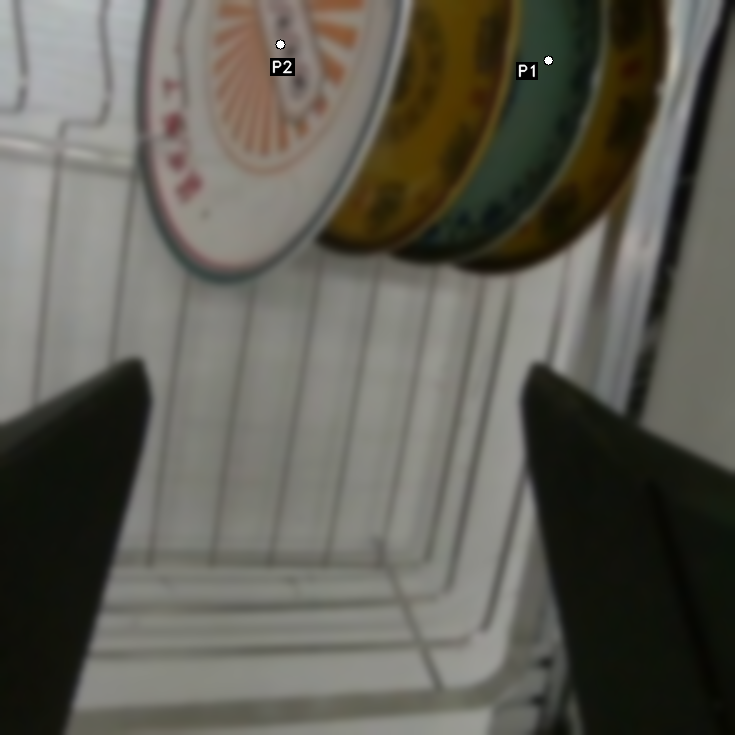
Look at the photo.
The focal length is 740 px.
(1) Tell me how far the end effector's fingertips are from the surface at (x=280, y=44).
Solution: about 5.8 inches
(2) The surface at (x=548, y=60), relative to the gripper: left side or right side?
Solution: right
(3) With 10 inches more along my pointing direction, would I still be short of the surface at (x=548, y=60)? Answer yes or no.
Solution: no
